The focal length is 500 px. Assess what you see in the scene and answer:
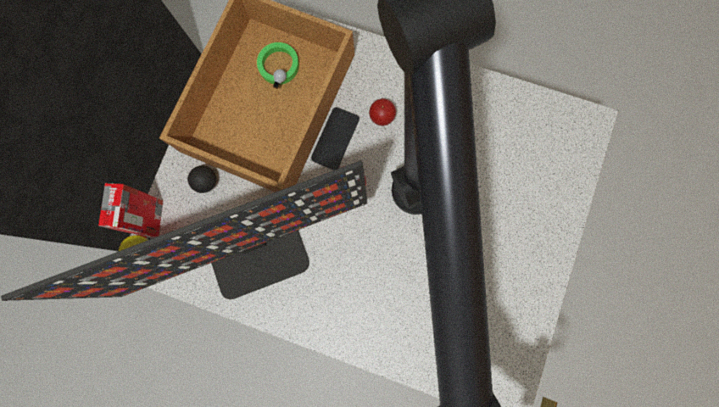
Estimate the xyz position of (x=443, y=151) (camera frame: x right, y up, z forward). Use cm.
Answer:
(9.2, 5.7, 54.8)

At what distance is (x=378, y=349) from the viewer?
45.28 inches

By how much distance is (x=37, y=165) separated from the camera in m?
1.304

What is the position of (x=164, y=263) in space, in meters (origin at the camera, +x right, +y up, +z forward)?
(-0.349, -0.107, 0.902)

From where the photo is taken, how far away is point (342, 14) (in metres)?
2.002

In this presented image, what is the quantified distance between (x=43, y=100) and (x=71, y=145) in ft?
0.592

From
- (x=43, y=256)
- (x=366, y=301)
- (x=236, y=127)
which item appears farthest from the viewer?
(x=43, y=256)

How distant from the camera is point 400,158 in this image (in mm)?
1223

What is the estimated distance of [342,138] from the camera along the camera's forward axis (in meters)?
1.228

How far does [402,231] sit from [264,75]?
1.672 ft

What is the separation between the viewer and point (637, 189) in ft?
6.047

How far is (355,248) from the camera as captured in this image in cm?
119.1

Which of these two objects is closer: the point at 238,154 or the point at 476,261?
the point at 476,261

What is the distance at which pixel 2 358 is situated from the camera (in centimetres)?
182.4

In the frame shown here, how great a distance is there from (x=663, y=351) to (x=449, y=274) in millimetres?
1566

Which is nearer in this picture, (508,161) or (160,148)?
(508,161)

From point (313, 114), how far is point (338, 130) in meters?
0.122
